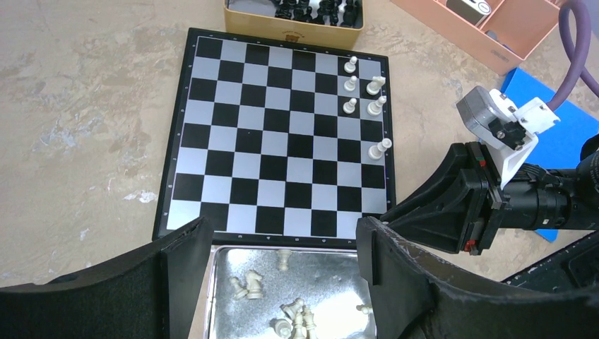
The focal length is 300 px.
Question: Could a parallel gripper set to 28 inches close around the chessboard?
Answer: yes

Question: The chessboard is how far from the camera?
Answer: The camera is 14.5 inches from the chessboard.

